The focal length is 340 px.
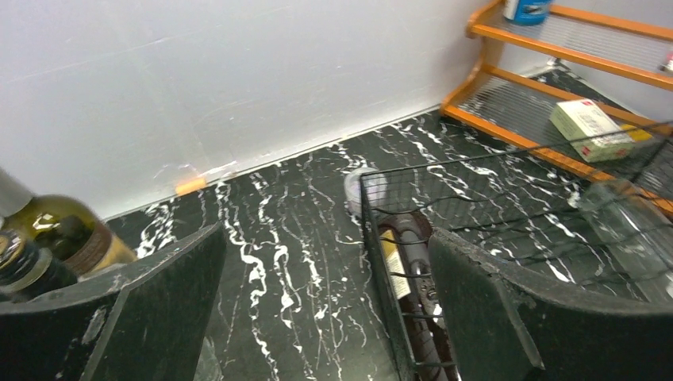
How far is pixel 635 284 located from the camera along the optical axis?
41.2cm

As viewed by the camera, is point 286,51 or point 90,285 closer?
point 90,285

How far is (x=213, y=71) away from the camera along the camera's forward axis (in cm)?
49.5

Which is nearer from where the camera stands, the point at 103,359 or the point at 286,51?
the point at 103,359

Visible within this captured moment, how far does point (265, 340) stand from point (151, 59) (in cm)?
39.4

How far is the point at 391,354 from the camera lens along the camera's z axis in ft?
1.281

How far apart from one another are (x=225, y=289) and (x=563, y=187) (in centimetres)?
51.9

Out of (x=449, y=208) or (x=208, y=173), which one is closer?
(x=449, y=208)

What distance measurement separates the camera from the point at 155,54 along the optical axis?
453 millimetres

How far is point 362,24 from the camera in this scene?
1.726ft

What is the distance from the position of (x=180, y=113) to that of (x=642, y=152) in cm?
70.4

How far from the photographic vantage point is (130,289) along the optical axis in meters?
0.081

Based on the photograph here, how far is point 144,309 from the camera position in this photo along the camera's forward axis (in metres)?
0.086

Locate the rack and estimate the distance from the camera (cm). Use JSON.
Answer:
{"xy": [370, 214], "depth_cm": 37.3}

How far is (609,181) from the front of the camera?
0.438 metres

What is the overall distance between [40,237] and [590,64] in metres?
0.651

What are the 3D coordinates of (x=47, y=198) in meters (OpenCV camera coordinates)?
(-0.254, 0.004, 0.304)

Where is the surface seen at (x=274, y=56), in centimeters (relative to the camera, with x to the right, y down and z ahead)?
(-8.4, -20.5, 51.2)
